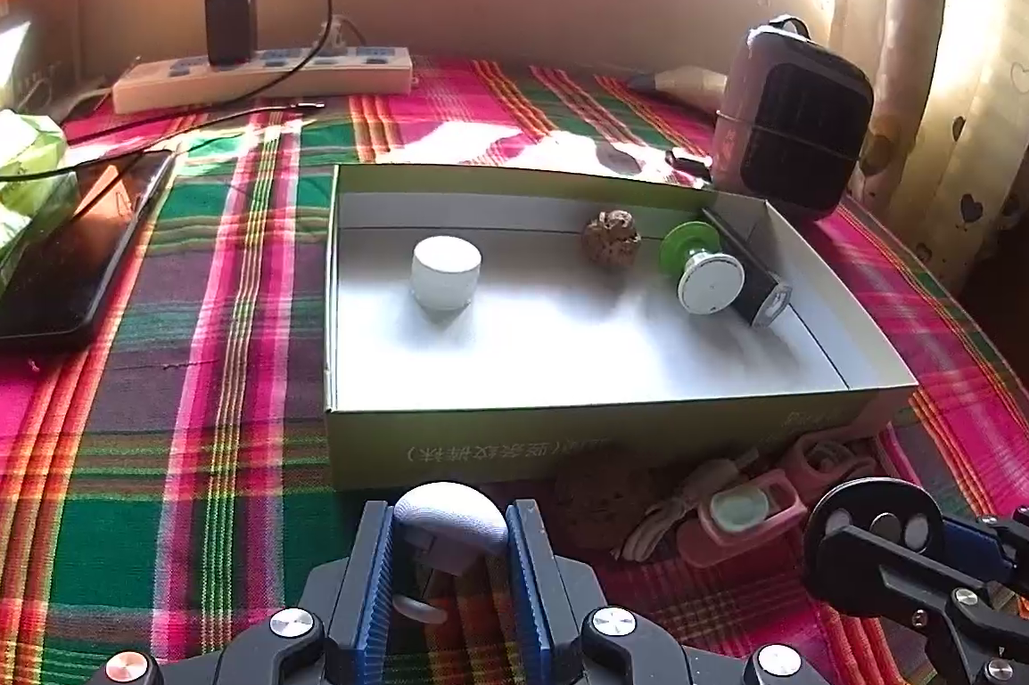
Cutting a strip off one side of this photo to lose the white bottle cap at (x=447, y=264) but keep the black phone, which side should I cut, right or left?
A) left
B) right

B) right

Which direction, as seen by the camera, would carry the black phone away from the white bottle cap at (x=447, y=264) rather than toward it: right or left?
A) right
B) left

B) left

